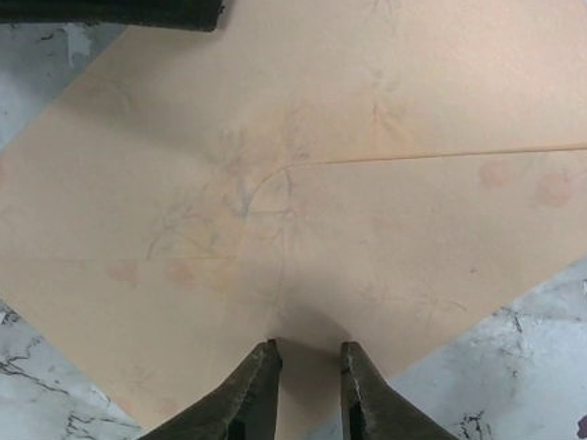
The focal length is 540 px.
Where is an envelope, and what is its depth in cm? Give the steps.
Pixel: (104, 222)
Edge pixels: (40, 328), (581, 0)
Apparent span = √((581 - 40)² + (328 - 0)²) = 633 px
Real span ≈ 16.4 cm
Distance = focal length · real span / apparent span = 540 · 16.4 / 633 = 14.0 cm
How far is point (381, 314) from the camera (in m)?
0.15
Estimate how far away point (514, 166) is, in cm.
13.3
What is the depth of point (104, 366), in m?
0.16
